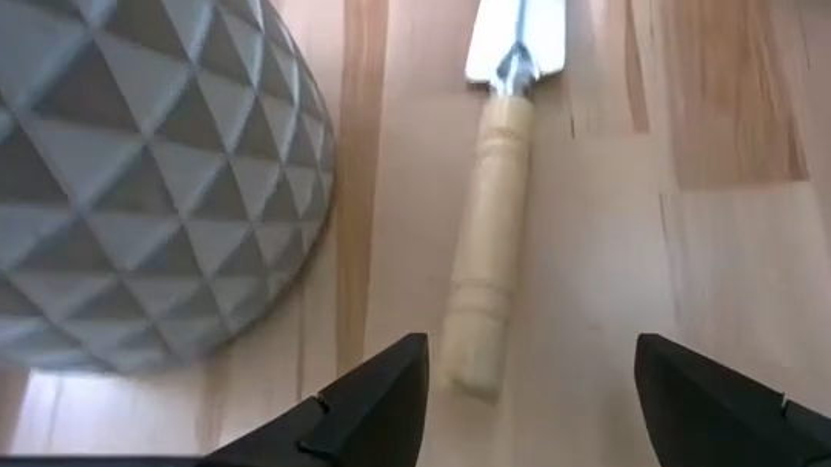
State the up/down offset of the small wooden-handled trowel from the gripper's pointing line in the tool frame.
up by 76 mm
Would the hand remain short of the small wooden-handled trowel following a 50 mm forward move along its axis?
yes
